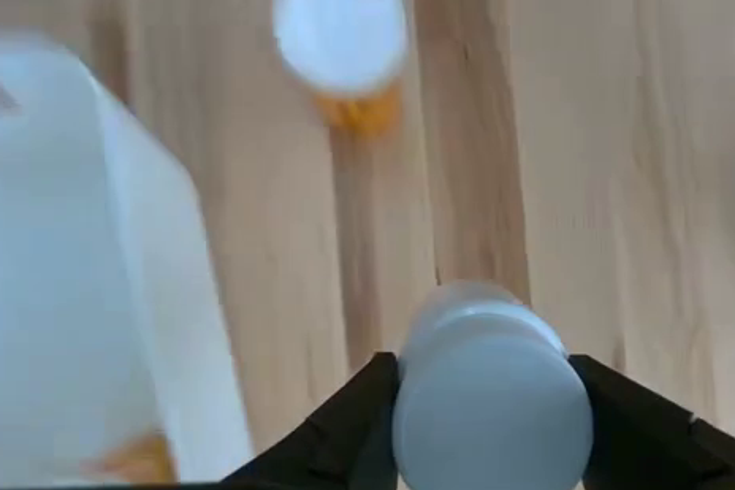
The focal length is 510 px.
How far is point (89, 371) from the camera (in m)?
0.226
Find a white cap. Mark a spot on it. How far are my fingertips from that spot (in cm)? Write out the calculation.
Where the fingertips would meet: at (491, 374), depth: about 10.9 cm
White cap: at (341, 37), depth: about 17.5 cm
Ahead = object depth - fingertip depth = 17.5 - 10.9 = 6.6 cm
Right of the fingertips: about -4.5 cm
Down from the fingertips: about -10.4 cm
Total distance = sqrt(ahead^2 + right^2 + down^2) = sqrt(6.6^2 + (-4.5)^2 + (-10.4)^2) = 13.1 cm
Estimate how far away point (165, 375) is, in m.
0.151
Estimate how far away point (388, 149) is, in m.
0.242
